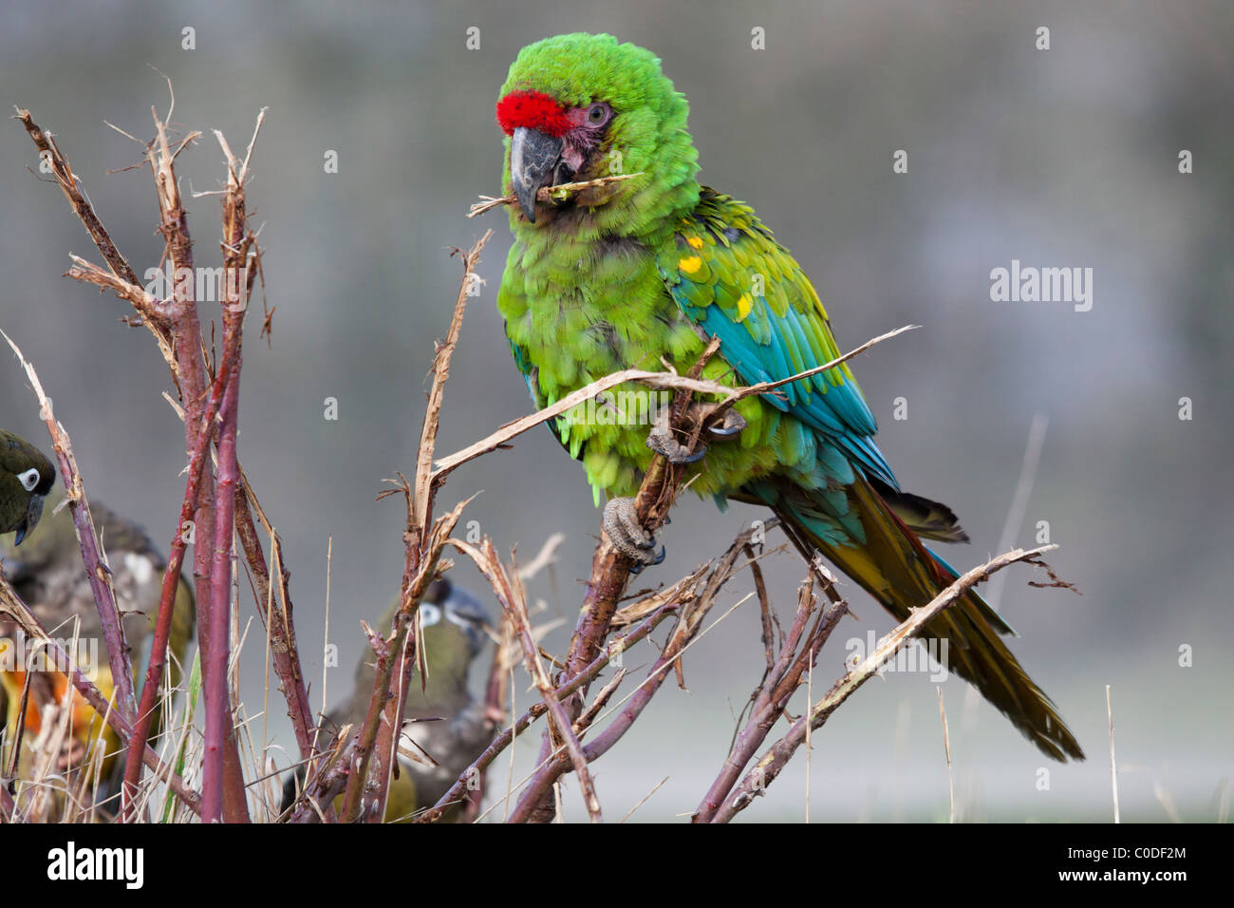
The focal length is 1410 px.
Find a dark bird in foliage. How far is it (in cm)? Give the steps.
Location: (428, 705)
Edges: (386, 821), (465, 591)
Span in pixels = √((465 − 386)² + (821 − 591)²) = 243 px
Actual span ≈ 21.4 cm
Distance from the camera = focal length × actual span ÷ span in pixels = 1410 × 21.4 ÷ 243 = 124.2 cm
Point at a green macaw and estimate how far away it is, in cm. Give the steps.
Location: (699, 295)
Edges: (506, 83), (1049, 755)
Span in pixels = √((1049 − 506)² + (755 − 83)²) = 864 px
Actual span ≈ 55.1 cm
Distance from the camera = focal length × actual span ÷ span in pixels = 1410 × 55.1 ÷ 864 = 89.9 cm
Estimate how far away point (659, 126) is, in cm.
90.2
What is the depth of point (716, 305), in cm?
90.3
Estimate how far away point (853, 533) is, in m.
0.94
